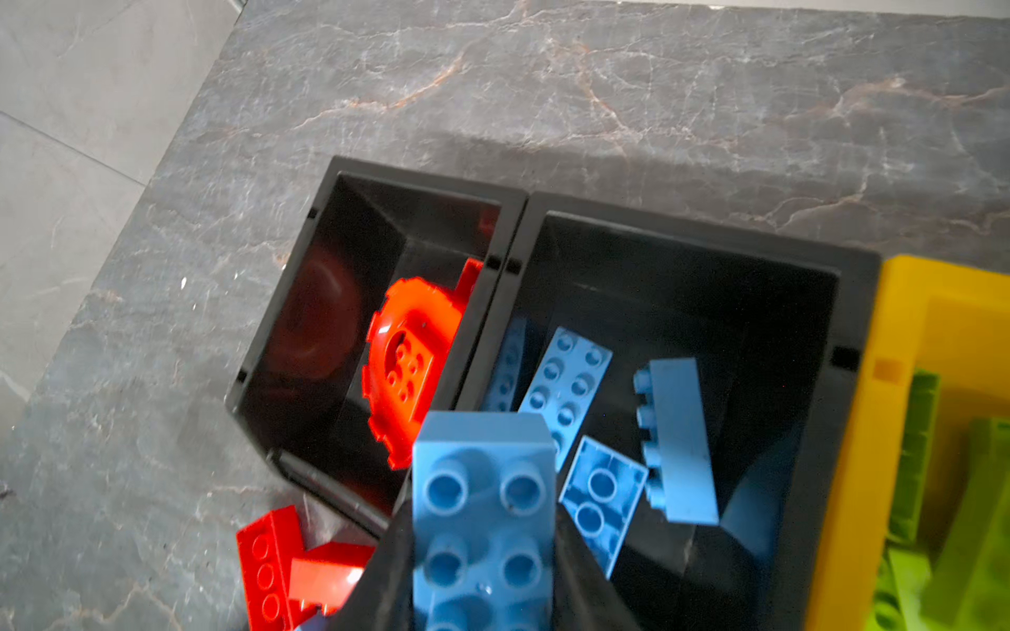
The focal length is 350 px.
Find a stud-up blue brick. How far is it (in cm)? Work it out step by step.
Location: (482, 454)
Edges: (413, 521), (554, 521)
Apparent size = 554 - 413 = 141 px
Physical size ~ 3.1 cm
Depth = focal length * physical size / apparent size = 350 * 3.1 / 141 = 7.7 cm
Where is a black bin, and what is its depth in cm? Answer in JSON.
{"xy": [394, 224], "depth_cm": 24.6}
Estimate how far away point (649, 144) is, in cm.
22.6
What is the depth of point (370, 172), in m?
0.187
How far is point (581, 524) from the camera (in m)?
0.166
